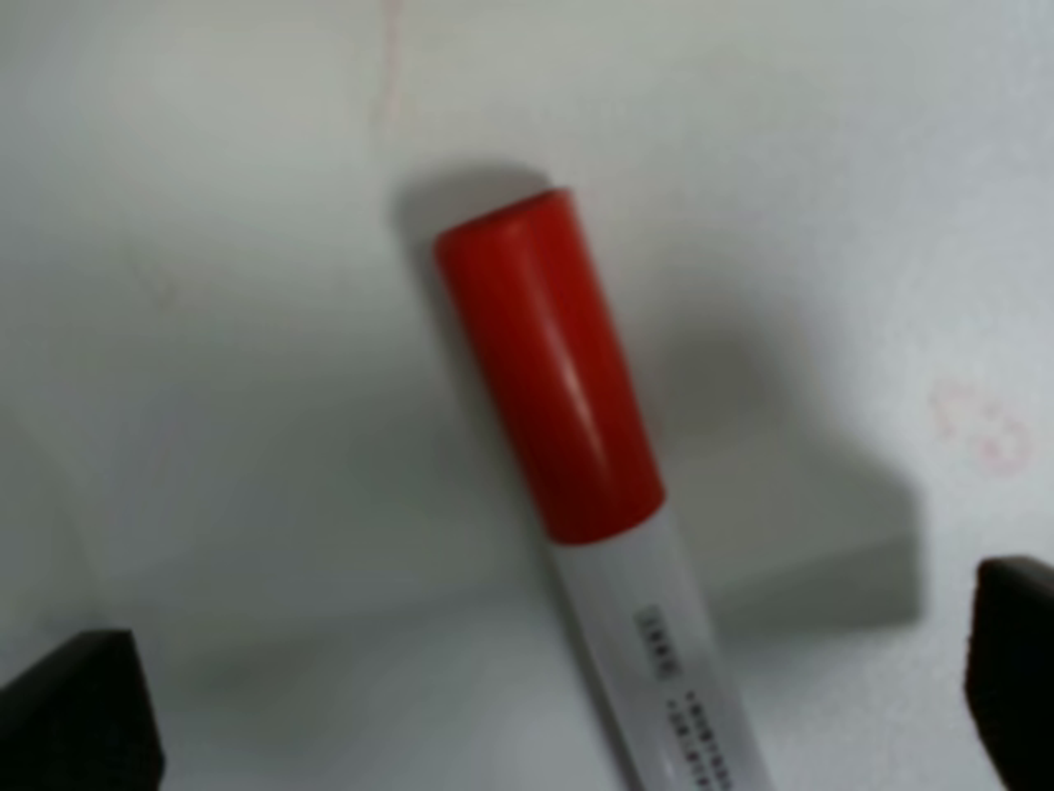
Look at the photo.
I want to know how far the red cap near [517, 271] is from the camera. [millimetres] 106
